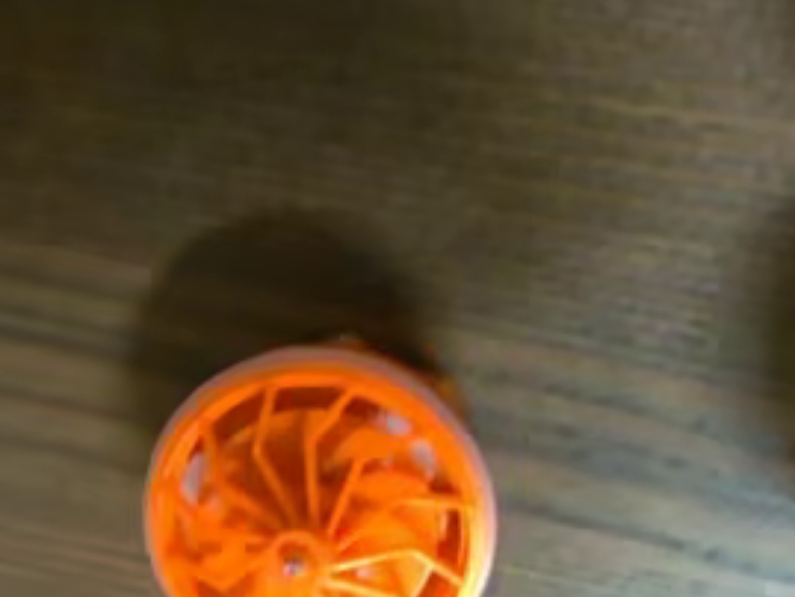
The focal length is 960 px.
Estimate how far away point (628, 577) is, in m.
0.159
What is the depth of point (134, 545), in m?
0.172
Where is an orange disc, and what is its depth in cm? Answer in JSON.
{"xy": [317, 497], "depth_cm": 13.7}
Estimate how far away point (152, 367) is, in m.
0.165
